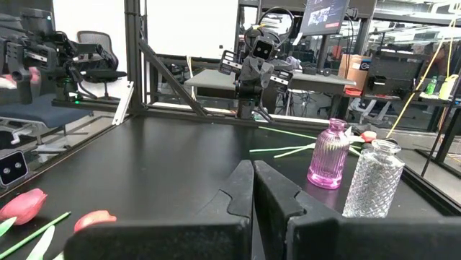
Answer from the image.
Query: How far forward must the end effector still travel before its fingertips draw even with the purple vase?
(1) 0.109 m
(2) 0.300 m
(3) 0.066 m
(4) 0.181 m
Result: 2
Query: How far does the TCP still need to travel forward to reach the level of the red tulip @ column 23, row 208?
(1) 0.141 m
(2) 0.071 m
Result: 1
Query: Relative to the claw's center line in the wrist camera, how far up or down is the red tulip @ column 23, row 208?
(1) down by 0.138 m
(2) up by 0.138 m
Result: 1
